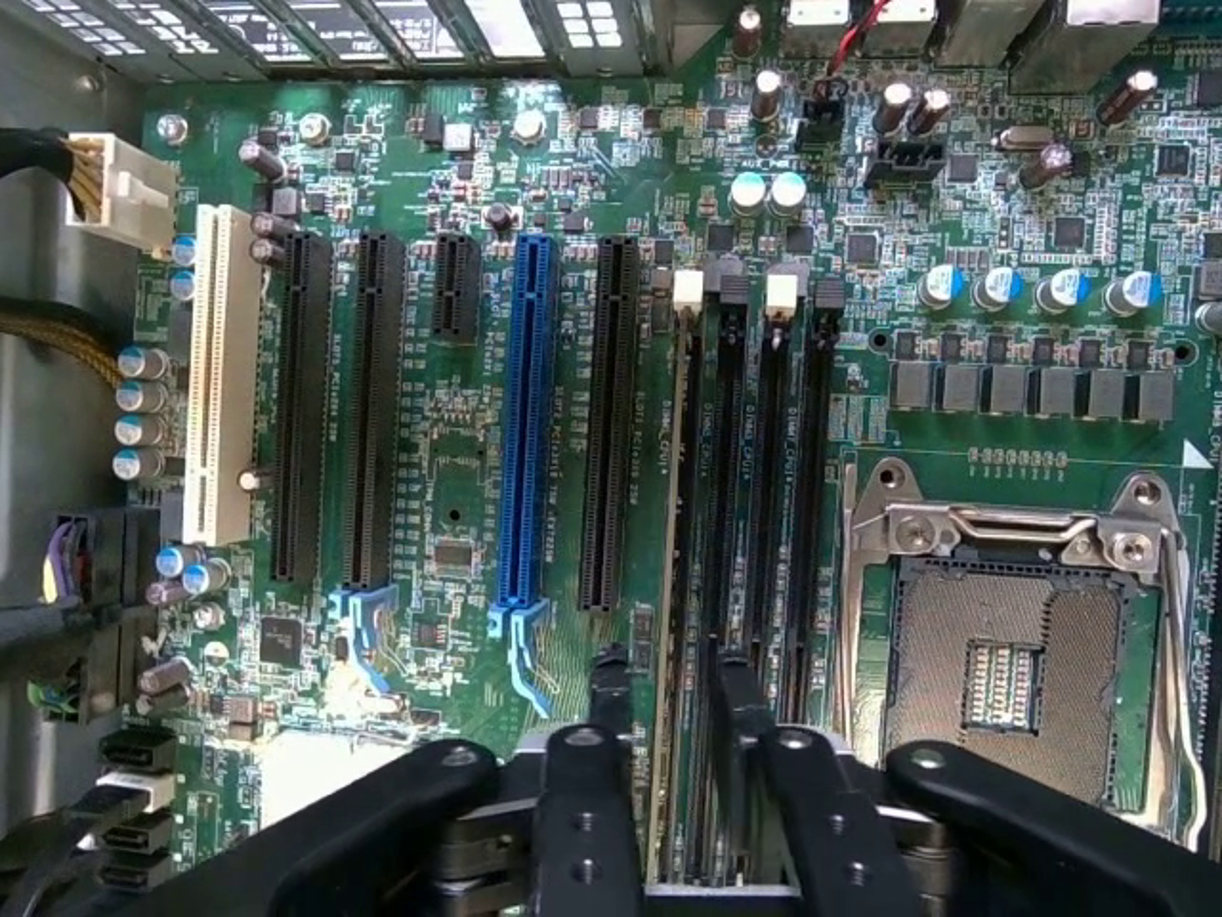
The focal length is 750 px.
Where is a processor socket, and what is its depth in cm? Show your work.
Pixel: (1024, 660)
Edges: (836, 639), (1185, 660)
Size in the image = √((1185 - 836)² + (660 - 639)²) = 350 px
Actual size ≈ 7.6 cm
Depth = focal length · actual size / size in the image = 750 · 7.6 / 350 = 16.3 cm
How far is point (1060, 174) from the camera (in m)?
0.172
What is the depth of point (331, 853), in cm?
8.2
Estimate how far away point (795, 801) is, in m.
0.092
